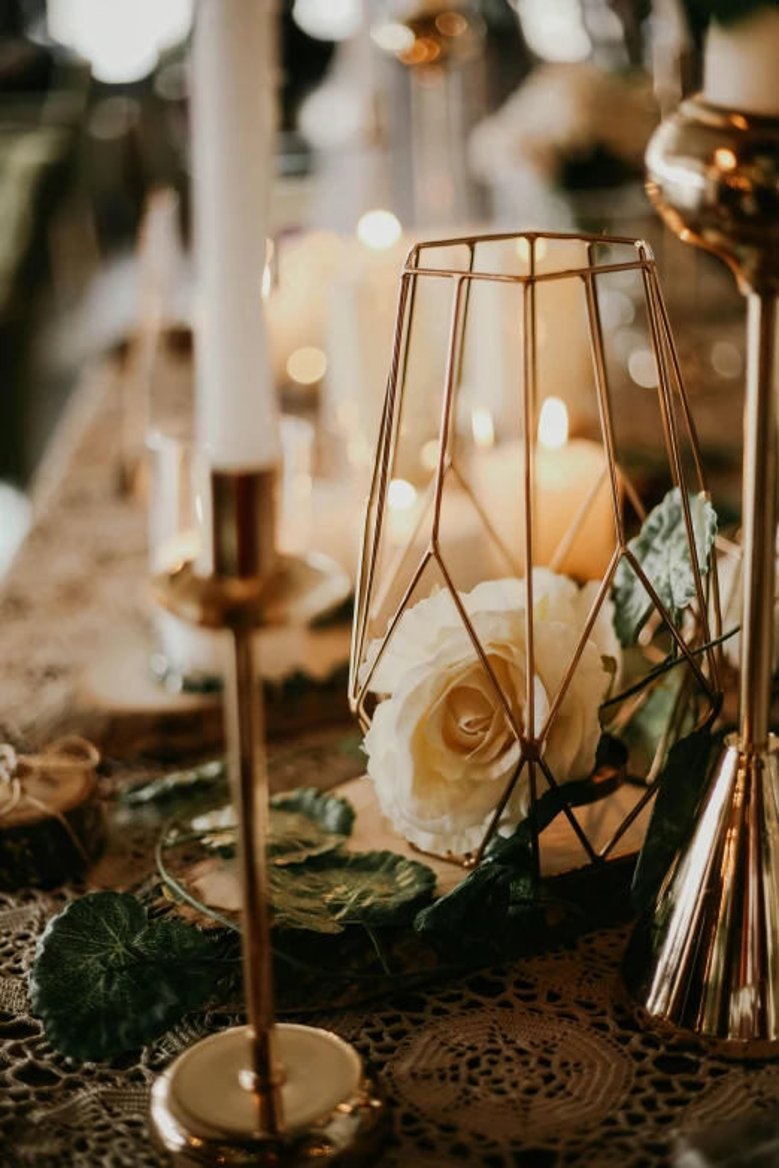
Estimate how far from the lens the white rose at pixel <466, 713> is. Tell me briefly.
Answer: 61.4 centimetres.
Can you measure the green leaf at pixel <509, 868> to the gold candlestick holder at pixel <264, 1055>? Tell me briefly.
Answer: Best guess: 11.1 centimetres.
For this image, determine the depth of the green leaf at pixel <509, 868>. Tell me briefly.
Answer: 61.1 centimetres or so.
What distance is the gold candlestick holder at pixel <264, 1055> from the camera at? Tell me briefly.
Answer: Estimated at 53.7 centimetres.
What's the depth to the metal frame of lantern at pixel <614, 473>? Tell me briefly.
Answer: Somewhere near 61.2 centimetres.
